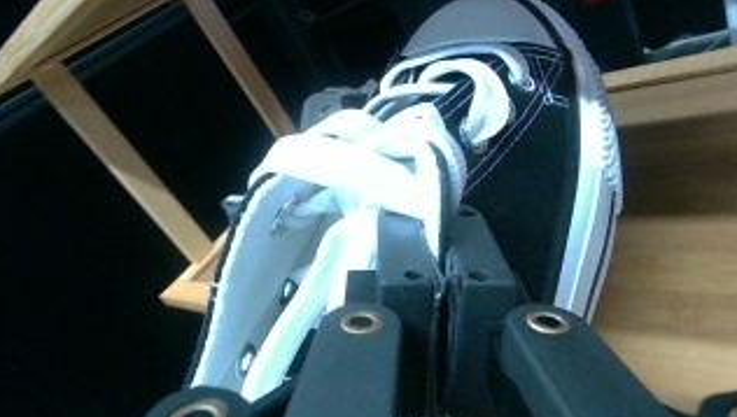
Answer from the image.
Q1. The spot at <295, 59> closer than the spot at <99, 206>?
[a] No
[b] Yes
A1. a

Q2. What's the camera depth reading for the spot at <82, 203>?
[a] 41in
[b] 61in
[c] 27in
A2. a

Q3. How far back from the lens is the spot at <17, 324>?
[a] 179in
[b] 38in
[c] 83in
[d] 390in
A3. b

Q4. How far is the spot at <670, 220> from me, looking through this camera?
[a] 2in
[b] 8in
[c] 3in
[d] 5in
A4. b

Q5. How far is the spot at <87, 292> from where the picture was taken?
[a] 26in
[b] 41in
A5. b

